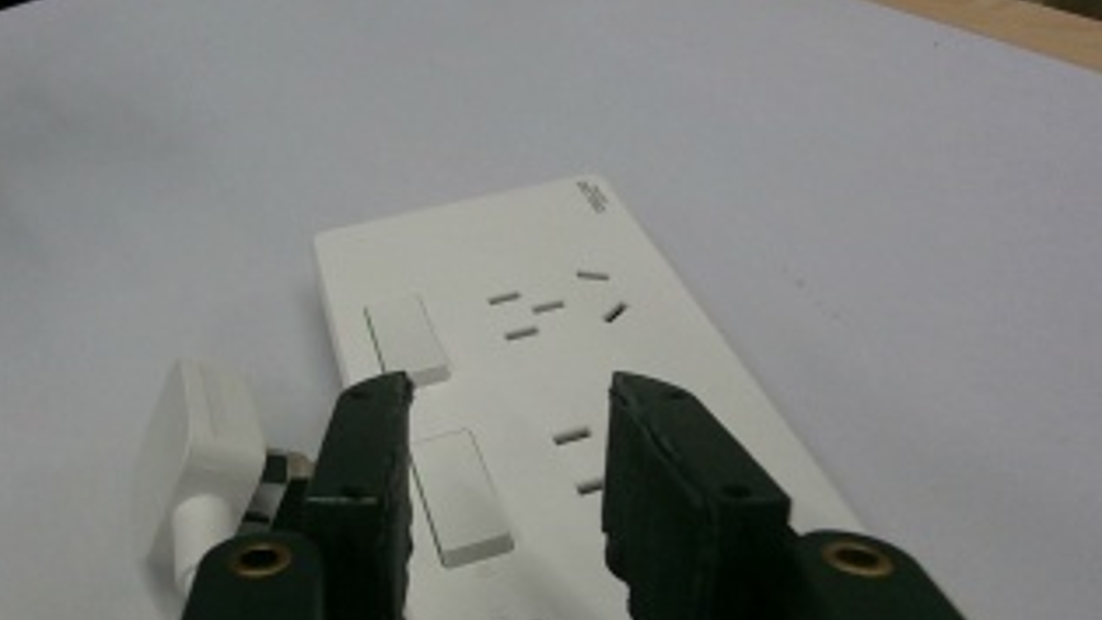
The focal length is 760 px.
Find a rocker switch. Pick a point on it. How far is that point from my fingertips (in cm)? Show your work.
Where the fingertips would meet: pixel (503, 429), depth ≈ 11.2 cm
Rocker switch: pixel (467, 492), depth ≈ 14.8 cm
Forward = object depth - fingertip depth = 14.8 - 11.2 = 3.6 cm
Right of the fingertips ≈ -0.4 cm
Down from the fingertips ≈ 1.4 cm
Total distance = √(forward² + right² + down²) = √(3.6² + (-0.4)² + 1.4²) = 3.9 cm
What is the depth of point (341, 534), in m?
0.073
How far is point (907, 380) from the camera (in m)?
0.191
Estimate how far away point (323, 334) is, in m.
0.215
